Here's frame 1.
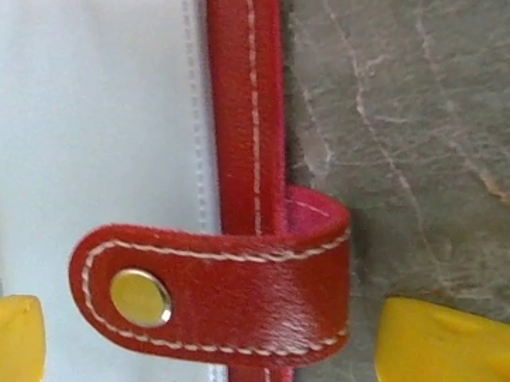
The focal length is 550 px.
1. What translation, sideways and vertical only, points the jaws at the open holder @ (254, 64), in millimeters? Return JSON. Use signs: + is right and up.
{"right_mm": 6, "up_mm": 43}
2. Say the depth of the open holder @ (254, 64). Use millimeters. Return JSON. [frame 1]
{"answer_mm": 84}
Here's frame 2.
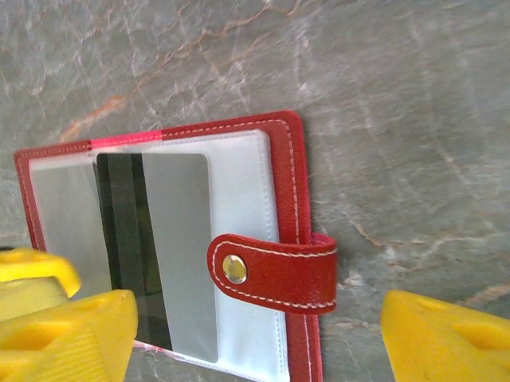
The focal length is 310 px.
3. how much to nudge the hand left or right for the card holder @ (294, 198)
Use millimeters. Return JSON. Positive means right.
{"right_mm": 12}
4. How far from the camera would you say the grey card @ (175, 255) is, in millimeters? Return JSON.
{"answer_mm": 125}
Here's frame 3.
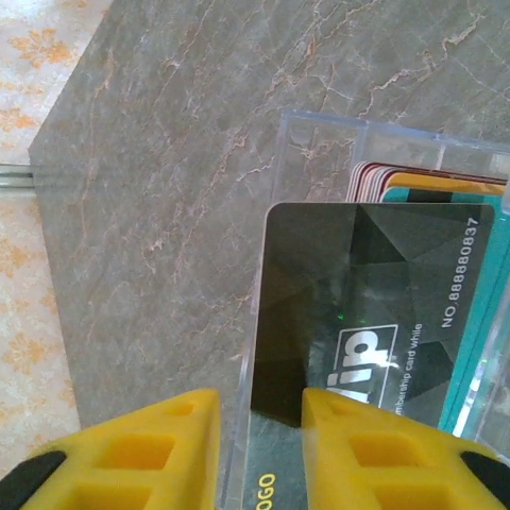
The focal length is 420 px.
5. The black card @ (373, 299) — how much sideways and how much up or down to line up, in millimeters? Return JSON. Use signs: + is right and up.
{"right_mm": 24, "up_mm": 23}
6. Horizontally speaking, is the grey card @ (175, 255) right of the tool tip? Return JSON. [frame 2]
{"answer": false}
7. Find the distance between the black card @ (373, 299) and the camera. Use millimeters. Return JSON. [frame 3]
{"answer_mm": 91}
